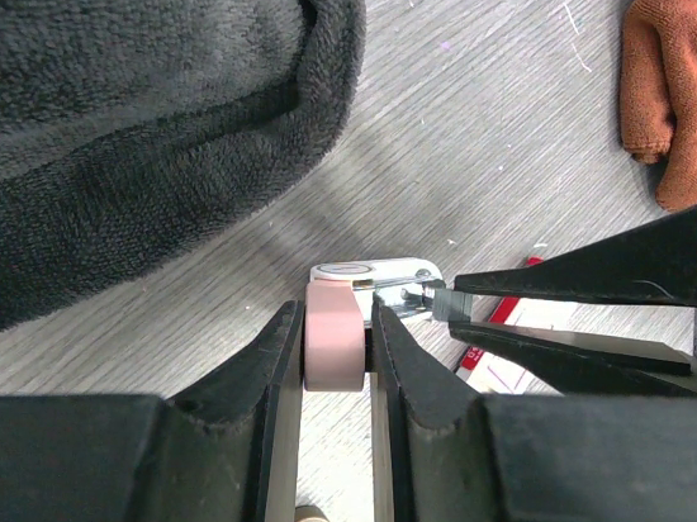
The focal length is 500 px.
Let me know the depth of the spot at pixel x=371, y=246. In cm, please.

The depth is 20.9 cm.

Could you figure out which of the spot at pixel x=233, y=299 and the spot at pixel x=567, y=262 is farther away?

My answer is the spot at pixel x=233, y=299.

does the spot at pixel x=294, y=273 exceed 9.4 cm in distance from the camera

Yep.

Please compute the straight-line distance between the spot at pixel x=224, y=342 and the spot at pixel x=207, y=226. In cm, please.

Best guess: 7.6 cm.

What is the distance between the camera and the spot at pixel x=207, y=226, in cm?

That's 11.9 cm.

